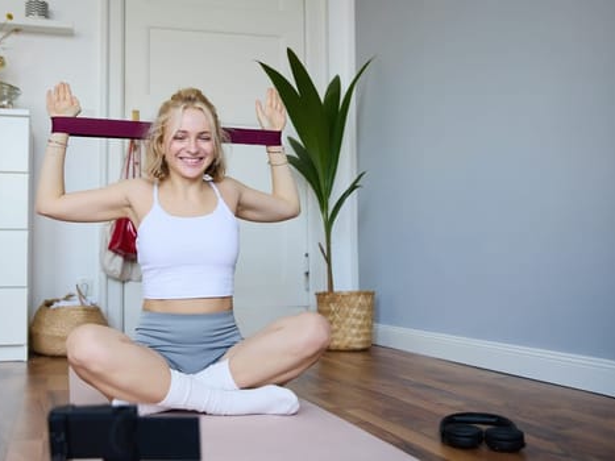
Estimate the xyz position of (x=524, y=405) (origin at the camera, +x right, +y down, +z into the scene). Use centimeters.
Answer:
(60, 48, 203)

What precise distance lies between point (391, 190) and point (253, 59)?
1.19 m

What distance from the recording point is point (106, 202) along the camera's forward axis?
5.73 feet

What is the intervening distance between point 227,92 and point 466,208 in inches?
65.7

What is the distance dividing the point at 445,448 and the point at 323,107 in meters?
2.29

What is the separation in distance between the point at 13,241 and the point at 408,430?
2.14 m

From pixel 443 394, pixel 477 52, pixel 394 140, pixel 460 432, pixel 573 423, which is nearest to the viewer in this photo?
pixel 460 432

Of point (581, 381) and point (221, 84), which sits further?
point (221, 84)

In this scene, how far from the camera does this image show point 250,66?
4.07 metres

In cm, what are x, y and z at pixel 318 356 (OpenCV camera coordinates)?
(2, 31, 176)

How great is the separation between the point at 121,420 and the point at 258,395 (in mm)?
979

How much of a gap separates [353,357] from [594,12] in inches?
65.6

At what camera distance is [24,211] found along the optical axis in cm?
313

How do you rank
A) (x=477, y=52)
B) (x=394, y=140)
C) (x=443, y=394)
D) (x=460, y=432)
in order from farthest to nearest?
(x=394, y=140) → (x=477, y=52) → (x=443, y=394) → (x=460, y=432)

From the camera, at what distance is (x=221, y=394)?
1.58 metres

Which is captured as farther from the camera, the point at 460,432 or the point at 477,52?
the point at 477,52

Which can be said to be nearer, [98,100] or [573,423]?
[573,423]

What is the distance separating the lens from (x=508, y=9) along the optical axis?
2.74 metres

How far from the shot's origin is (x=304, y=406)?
179cm

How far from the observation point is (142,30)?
3861 millimetres

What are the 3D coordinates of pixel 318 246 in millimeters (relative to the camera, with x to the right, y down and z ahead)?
(57, 95, 4158)

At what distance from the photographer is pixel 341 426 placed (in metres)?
1.60

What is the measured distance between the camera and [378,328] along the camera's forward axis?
3667mm
